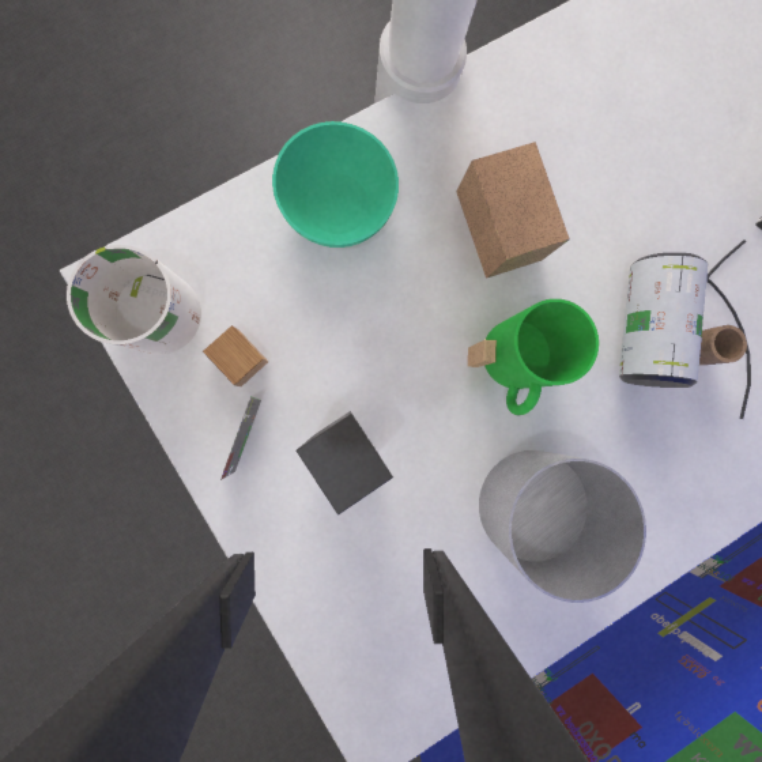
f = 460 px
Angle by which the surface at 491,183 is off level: 0 deg
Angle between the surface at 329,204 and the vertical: 90 deg
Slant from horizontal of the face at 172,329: 90 deg
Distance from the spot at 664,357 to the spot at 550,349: 101 mm
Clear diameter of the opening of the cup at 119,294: 76 mm
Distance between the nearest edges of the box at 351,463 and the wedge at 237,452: 60 mm
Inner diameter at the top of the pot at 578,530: 112 mm
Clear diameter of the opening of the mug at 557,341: 67 mm
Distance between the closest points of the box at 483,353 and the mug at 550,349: 4 mm
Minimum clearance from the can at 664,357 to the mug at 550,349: 61 mm
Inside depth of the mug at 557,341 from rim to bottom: 90 mm
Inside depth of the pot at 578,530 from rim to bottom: 87 mm
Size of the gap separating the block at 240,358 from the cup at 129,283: 24 mm
